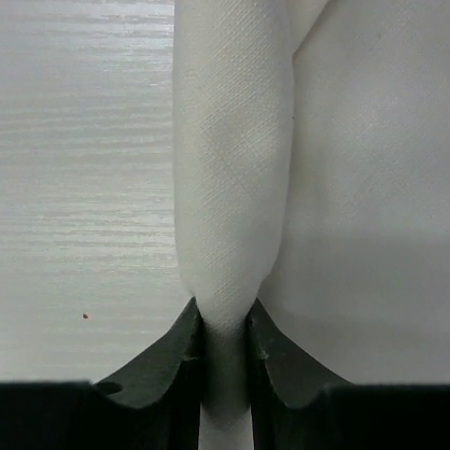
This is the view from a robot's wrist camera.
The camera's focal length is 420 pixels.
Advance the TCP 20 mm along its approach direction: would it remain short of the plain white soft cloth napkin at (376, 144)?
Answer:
yes
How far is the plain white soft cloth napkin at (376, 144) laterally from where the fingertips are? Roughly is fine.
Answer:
right 5 cm
